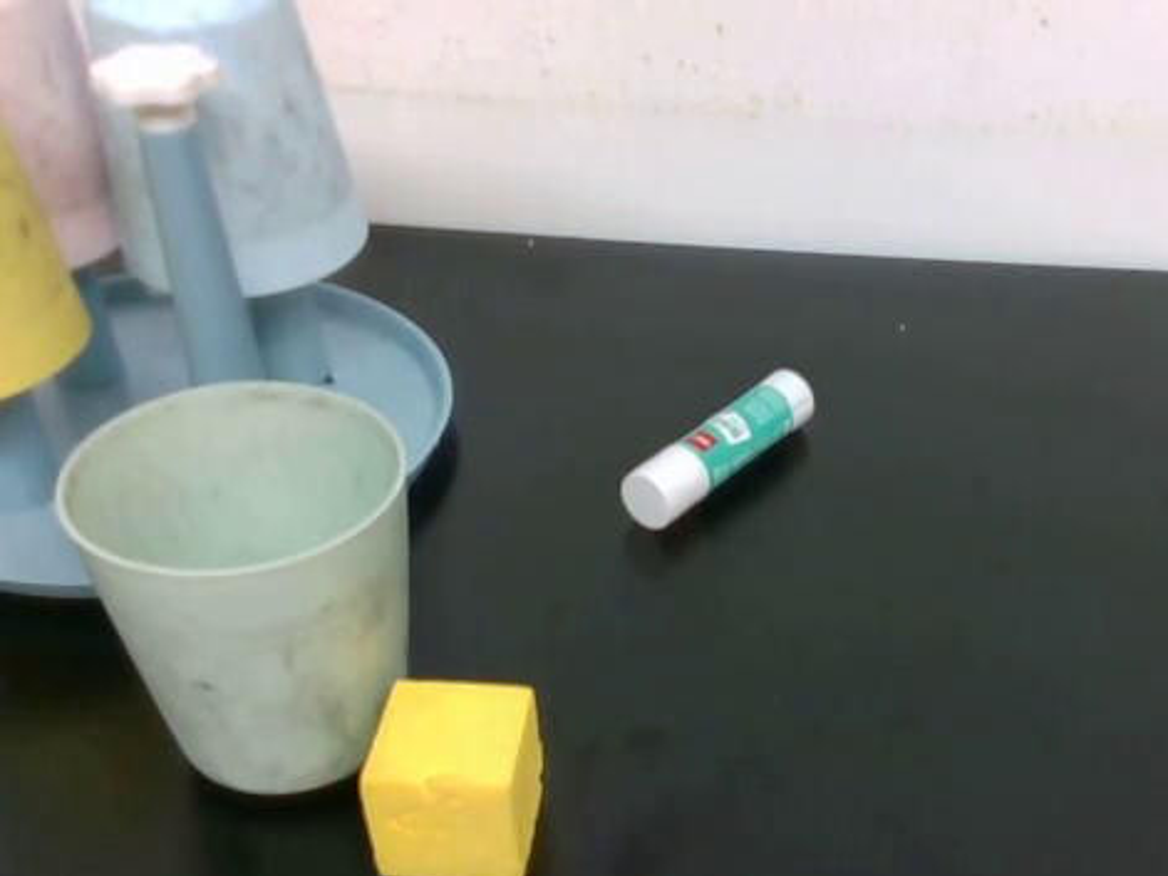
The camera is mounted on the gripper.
Were the mint-green cup exchanged with an item placed at the very middle of the picture, in which direction, left or right, would the item be carried?
[a] right
[b] left
[b]
Would a gripper starting at the left edge of the image have less or more risk of hitting the mint-green cup than one at the right edge?
[a] less
[b] more
[b]
